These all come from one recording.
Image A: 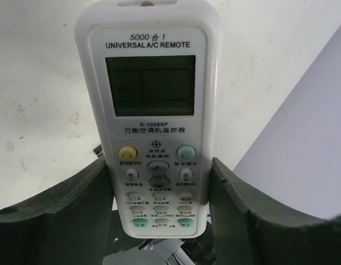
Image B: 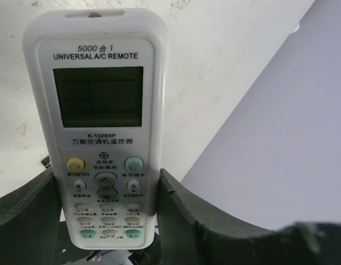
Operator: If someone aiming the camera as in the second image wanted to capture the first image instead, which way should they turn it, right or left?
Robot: left
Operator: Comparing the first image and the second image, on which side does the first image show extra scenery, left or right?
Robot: left
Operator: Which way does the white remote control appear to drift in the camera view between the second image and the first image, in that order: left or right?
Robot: right
